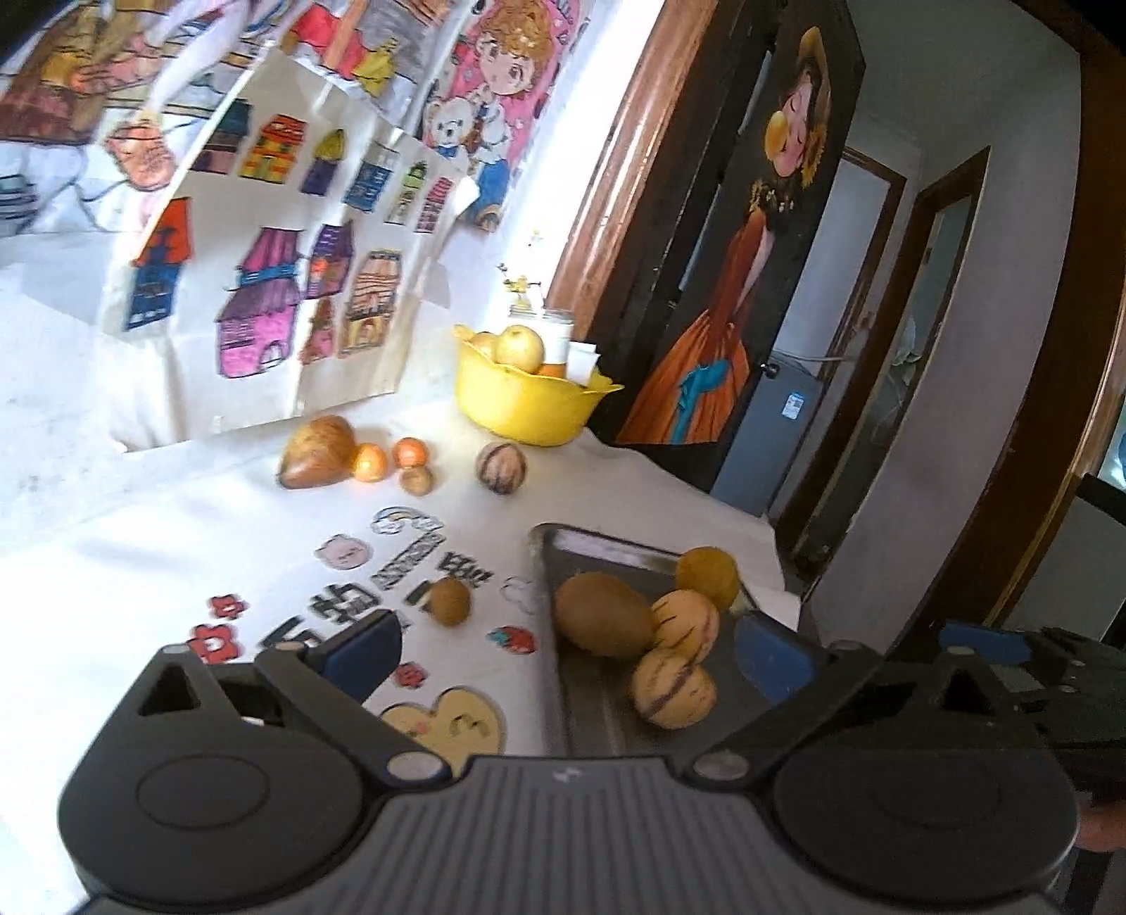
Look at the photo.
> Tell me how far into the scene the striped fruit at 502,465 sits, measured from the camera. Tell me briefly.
Around 47.4 cm.
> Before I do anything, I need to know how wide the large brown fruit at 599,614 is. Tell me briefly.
Looks like 6.6 cm.
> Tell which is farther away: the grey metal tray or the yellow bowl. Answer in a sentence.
That would be the yellow bowl.
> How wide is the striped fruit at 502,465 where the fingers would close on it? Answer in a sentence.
I'd say 4.8 cm.
